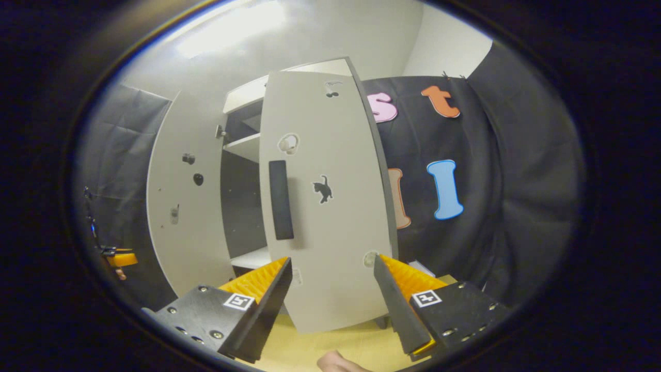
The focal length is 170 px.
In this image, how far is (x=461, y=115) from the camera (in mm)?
623

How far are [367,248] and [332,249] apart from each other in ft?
0.256

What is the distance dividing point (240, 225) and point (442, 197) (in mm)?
887

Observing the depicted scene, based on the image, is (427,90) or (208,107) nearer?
(208,107)

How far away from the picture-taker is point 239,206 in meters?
0.563

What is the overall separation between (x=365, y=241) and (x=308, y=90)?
1.411ft

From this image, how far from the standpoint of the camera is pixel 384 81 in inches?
30.53

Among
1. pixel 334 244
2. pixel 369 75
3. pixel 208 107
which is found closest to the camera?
pixel 334 244

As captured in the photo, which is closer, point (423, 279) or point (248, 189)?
point (423, 279)

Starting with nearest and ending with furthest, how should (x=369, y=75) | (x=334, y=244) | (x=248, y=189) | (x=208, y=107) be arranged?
(x=334, y=244) → (x=208, y=107) → (x=248, y=189) → (x=369, y=75)

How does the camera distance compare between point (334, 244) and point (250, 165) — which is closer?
point (334, 244)

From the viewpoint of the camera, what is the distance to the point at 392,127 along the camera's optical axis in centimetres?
74.7

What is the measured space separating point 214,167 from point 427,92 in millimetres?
1142

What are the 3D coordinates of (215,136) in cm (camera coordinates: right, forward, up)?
(-40.5, 44.2, 21.3)

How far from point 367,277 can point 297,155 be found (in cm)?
33.9

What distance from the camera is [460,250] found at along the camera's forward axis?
59.8 cm

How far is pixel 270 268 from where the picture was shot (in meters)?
0.115

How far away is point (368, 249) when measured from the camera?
1.076 ft

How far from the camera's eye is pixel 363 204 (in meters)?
0.340

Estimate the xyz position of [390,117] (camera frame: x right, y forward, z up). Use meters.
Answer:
(0.312, 0.753, 0.432)

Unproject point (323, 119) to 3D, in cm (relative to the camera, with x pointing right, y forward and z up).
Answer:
(-1.9, 34.6, 18.2)

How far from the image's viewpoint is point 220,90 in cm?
43.4

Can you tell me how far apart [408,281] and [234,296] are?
11.0 cm
